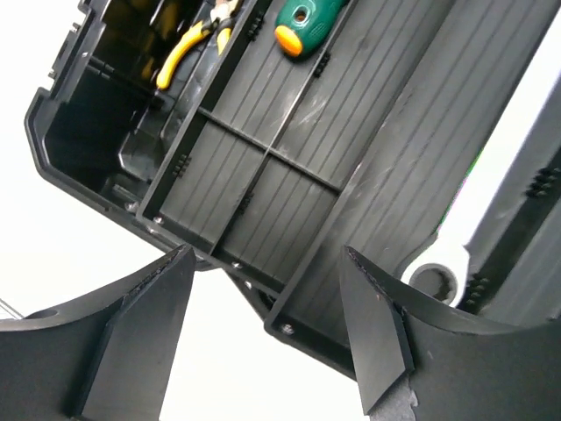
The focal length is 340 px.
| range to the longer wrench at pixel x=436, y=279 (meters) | 0.196 |
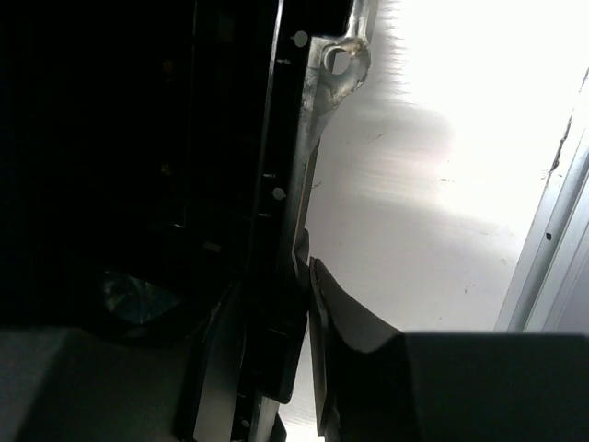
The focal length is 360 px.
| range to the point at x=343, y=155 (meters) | 0.211 |
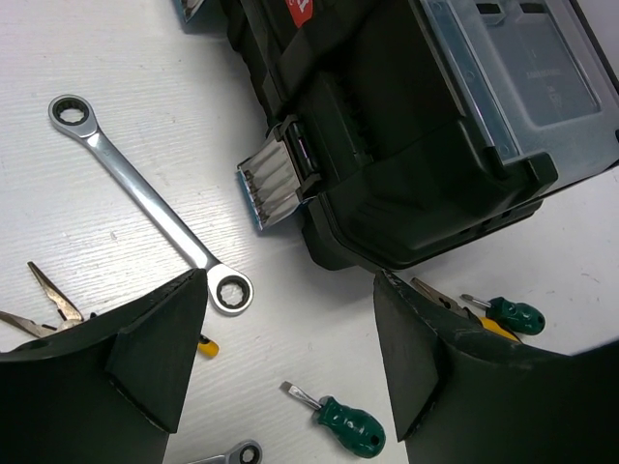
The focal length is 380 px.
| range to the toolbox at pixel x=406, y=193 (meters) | 0.215 |
